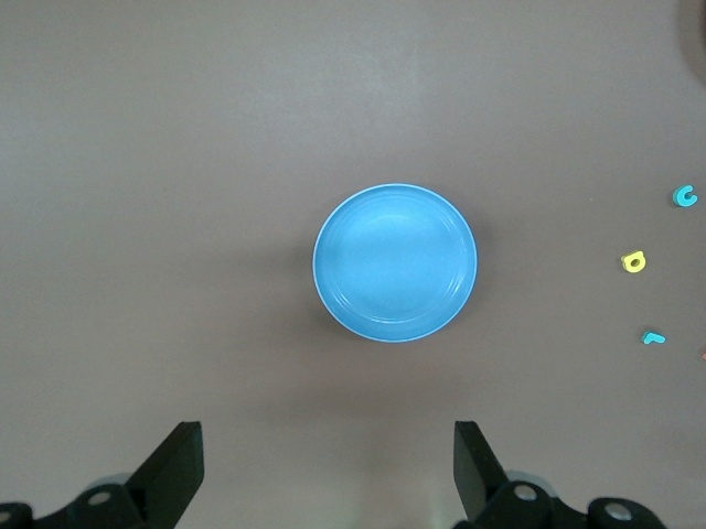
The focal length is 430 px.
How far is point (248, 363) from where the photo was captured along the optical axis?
57.4 cm

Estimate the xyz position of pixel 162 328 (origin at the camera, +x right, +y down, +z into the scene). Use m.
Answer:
(-0.256, 0.079, 0.562)

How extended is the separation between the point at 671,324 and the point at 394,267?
14.79 inches

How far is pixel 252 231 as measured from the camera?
1.734ft

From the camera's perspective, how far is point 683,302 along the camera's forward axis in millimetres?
550

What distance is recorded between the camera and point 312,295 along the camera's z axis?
54.9 centimetres

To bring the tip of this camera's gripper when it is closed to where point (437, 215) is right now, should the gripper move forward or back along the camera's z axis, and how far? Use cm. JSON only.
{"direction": "forward", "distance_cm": 35.1}

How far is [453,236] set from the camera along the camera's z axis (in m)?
0.521

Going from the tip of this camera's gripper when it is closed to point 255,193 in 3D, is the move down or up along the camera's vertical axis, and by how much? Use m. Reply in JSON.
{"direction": "up", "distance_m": 0.154}

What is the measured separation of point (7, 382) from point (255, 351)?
1.146 ft

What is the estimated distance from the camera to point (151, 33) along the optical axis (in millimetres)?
472

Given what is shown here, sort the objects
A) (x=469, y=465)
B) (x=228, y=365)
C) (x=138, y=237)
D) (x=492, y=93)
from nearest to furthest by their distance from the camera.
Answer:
(x=469, y=465) < (x=492, y=93) < (x=138, y=237) < (x=228, y=365)

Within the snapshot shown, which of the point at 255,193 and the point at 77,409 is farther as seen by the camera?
the point at 77,409

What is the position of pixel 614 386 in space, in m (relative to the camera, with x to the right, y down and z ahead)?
(0.355, 0.161, 0.582)

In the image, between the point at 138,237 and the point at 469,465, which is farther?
the point at 138,237

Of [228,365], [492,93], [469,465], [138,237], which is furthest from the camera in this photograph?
[228,365]

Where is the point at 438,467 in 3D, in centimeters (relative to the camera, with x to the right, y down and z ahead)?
(11.9, 28.8, 61.5)

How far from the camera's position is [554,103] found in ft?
1.605

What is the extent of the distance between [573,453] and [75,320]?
0.712 meters

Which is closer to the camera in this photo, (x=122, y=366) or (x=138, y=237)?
(x=138, y=237)

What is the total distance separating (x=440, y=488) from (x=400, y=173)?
18.02 inches

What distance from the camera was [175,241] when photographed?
0.532 metres

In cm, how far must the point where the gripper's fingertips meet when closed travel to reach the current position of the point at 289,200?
39.0

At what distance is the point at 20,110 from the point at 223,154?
239 millimetres

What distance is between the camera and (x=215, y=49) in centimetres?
47.6

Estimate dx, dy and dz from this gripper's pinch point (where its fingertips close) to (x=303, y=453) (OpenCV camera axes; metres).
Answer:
(-0.065, 0.202, 0.446)

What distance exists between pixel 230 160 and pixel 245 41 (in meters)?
0.132
